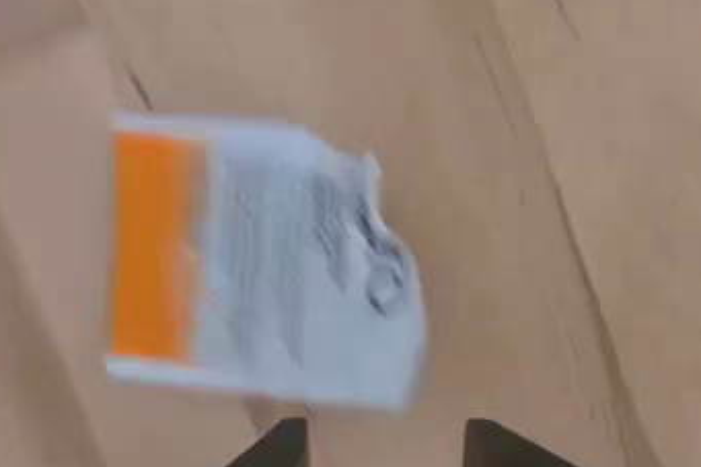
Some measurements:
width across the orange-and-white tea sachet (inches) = 3.0
